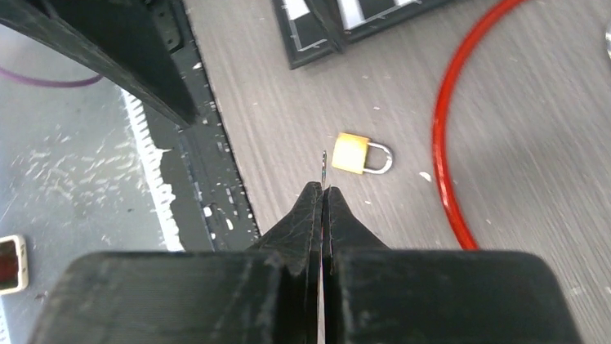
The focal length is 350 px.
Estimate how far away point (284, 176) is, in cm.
38.9
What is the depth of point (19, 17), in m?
0.12
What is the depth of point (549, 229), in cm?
30.2
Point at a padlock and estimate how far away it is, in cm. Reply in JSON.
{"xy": [349, 159], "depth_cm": 35.3}
